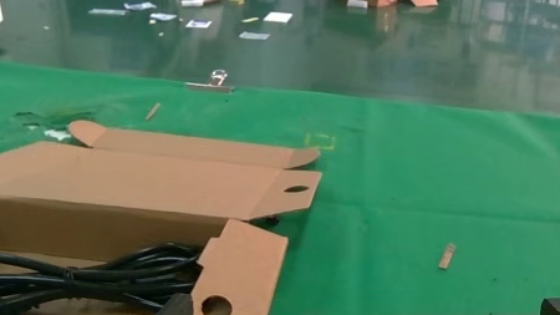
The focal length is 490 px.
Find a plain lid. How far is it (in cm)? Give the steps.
Position in the image: (112, 140)
Opposite edges: (70, 132), (313, 161)
Span in pixels = √((313 − 70)² + (161 − 132)²) = 245 px
Physical span ≈ 29.5 cm
Depth = focal length × physical span / span in pixels = 490 × 29.5 / 245 = 59.0 cm
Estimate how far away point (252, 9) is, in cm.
389.5
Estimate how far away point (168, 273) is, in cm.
36.2
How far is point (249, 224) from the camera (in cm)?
41.7
